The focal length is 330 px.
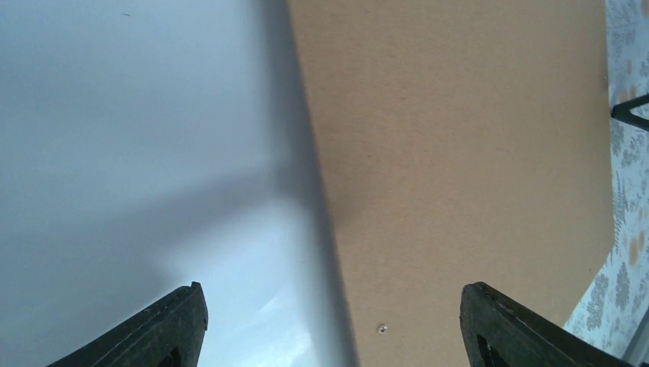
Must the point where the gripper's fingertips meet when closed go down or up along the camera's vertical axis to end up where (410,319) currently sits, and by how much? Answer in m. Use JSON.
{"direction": "down", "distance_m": 0.031}

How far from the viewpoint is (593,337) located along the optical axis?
1.167ft

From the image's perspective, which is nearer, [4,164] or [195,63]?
[4,164]

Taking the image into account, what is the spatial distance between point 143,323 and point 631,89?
571 millimetres

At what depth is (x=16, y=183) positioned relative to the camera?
0.296 feet

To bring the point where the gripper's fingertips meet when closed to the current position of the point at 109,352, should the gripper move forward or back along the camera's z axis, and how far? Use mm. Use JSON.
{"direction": "back", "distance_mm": 37}

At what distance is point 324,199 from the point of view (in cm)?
13.2

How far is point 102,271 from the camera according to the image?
10.2 centimetres

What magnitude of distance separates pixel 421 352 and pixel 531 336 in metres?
0.116

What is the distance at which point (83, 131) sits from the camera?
98 mm

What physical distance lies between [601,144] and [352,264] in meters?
0.363

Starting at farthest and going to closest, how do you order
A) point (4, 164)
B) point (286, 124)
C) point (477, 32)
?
1. point (477, 32)
2. point (286, 124)
3. point (4, 164)

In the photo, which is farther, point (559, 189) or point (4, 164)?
point (559, 189)

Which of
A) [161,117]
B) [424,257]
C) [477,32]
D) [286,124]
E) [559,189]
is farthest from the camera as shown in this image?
[559,189]

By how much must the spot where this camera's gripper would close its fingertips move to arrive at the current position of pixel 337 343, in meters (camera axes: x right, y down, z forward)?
(0.003, 0.039, 0.055)

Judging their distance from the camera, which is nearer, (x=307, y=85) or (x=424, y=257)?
(x=307, y=85)

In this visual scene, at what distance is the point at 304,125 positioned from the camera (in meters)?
0.129

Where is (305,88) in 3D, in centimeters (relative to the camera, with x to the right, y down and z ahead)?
(-0.8, -3.7, 12.9)

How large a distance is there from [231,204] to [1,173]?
64 millimetres

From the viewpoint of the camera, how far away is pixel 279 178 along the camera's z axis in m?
0.136

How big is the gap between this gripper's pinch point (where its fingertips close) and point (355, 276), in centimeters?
4.6

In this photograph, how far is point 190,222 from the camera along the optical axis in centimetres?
11.7

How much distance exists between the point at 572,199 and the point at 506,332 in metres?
0.286

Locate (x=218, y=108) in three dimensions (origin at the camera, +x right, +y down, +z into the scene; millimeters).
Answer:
(-40, -27, 122)

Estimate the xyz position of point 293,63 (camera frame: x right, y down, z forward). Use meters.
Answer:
(-0.013, -0.046, 0.128)

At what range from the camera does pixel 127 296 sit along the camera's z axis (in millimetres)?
106

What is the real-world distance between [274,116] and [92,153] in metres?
0.063
